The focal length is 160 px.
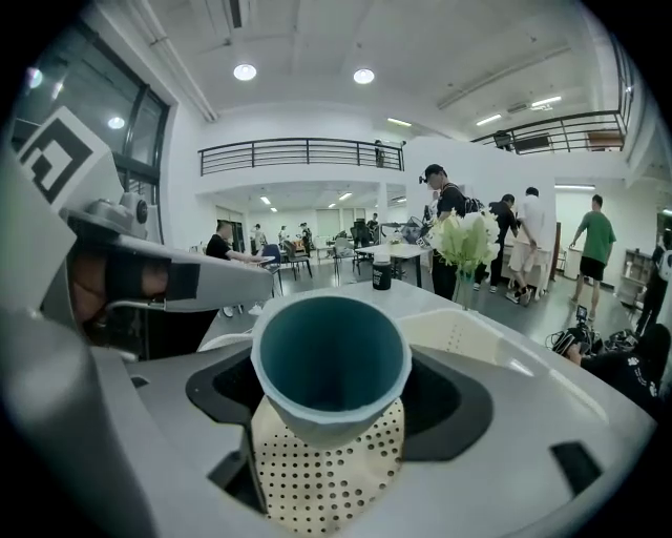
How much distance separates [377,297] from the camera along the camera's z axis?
0.594 m

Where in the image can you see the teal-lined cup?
(330, 361)

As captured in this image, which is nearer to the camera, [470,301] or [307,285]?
[470,301]

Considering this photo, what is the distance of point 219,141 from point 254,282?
18.966ft

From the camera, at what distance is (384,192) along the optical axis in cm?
442.9

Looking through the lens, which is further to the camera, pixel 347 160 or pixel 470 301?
pixel 347 160

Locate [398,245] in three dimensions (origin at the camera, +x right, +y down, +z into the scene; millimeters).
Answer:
(595, -207, 1453)

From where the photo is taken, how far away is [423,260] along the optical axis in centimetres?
360.4

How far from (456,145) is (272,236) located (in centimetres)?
681.5

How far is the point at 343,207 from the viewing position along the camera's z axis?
6282 mm

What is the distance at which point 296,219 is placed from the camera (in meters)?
6.472

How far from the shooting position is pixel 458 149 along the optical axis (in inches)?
97.20

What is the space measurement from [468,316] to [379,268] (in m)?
0.469

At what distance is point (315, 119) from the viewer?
12.137 ft

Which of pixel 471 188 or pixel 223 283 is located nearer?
pixel 223 283

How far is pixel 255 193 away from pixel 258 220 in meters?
1.805

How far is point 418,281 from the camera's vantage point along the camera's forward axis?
1752mm

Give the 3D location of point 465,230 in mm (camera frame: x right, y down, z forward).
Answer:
(224, -63, 227)
